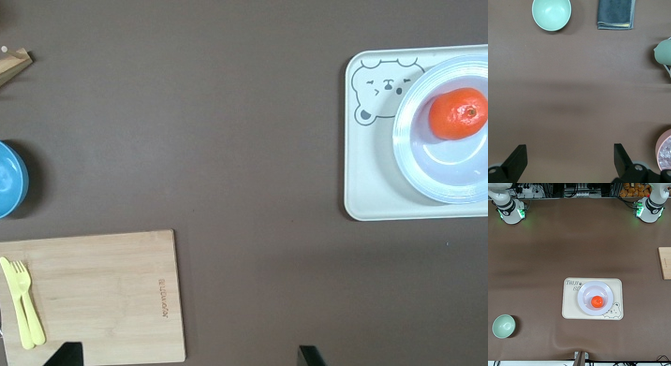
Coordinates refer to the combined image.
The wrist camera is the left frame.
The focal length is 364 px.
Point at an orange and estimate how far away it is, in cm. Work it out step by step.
Pixel: (460, 112)
Edges: (452, 90), (466, 137)
Apparent size = √((466 - 452)² + (137 - 90)²) = 49 px
True size ≈ 7.2 cm
Distance = focal length · true size / apparent size = 364 · 7.2 / 49 = 53.5 cm
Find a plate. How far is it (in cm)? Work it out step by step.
Pixel: (406, 160)
Edges: (451, 58), (451, 202)
Apparent size = 202 - 58 = 144 px
True size ≈ 22.4 cm
Distance = focal length · true size / apparent size = 364 · 22.4 / 144 = 56.6 cm
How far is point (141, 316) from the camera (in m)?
0.639
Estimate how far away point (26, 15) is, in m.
0.580
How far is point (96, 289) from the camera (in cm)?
63.4
